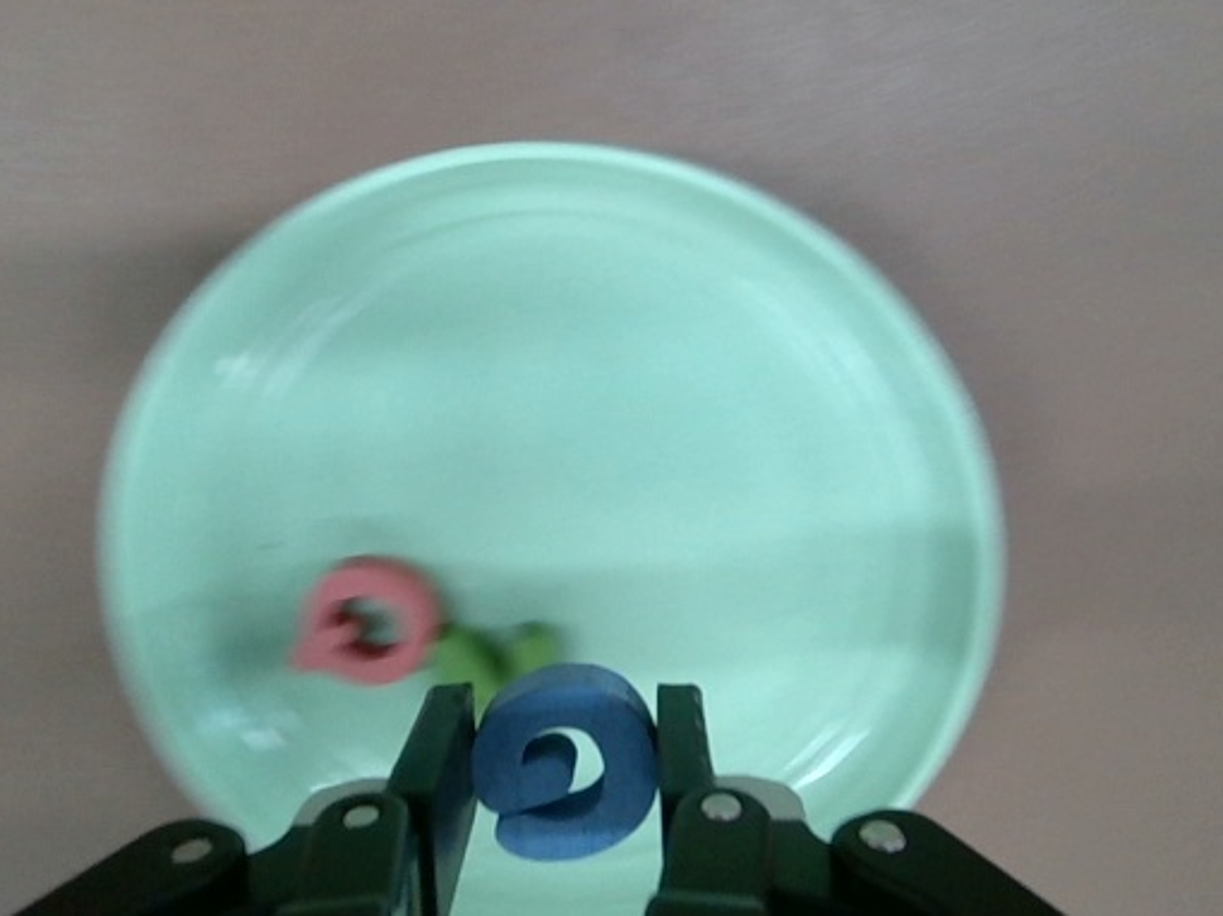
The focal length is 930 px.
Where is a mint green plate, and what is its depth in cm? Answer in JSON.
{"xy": [579, 380], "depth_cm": 21.7}
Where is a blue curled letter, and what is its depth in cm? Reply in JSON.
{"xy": [526, 758], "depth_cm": 15.2}
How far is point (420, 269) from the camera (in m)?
0.210
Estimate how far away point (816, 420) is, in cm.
21.6
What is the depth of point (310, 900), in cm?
9.5
